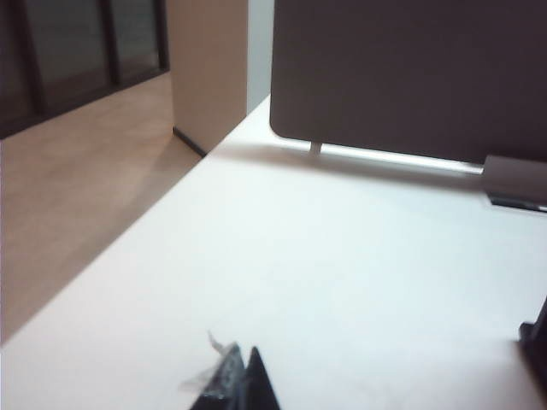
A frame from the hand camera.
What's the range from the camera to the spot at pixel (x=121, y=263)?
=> Looks like 43.3 centimetres.
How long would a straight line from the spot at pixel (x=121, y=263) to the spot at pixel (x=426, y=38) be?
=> I'd say 55.6 centimetres.
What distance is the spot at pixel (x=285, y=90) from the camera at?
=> Looks like 69.9 centimetres.
